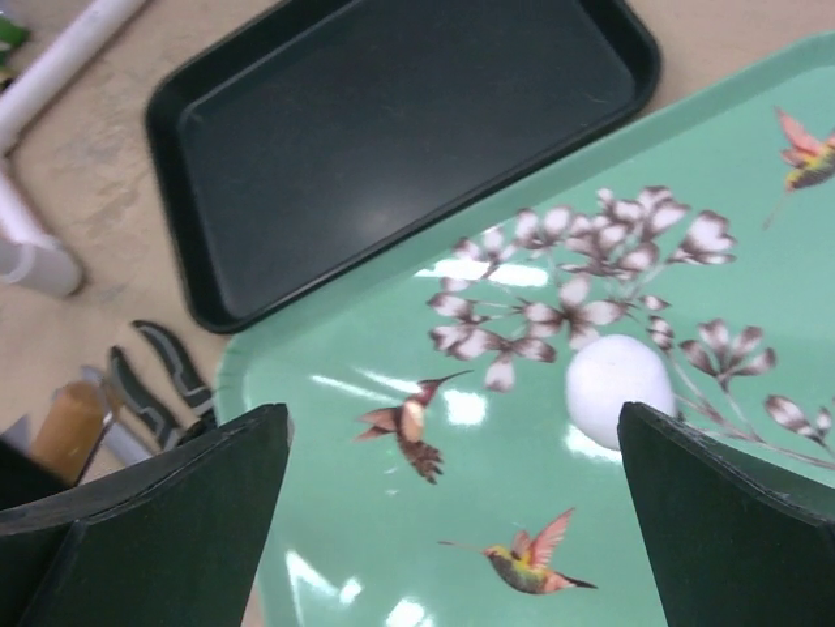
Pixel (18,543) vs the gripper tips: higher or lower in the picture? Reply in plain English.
In the picture, pixel (18,543) appears lower than the gripper tips.
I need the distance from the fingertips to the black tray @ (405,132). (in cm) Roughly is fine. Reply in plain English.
Around 29 centimetres to the black tray @ (405,132).
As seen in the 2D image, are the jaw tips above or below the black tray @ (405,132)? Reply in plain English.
The jaw tips appear below the black tray @ (405,132) in the 2D image.
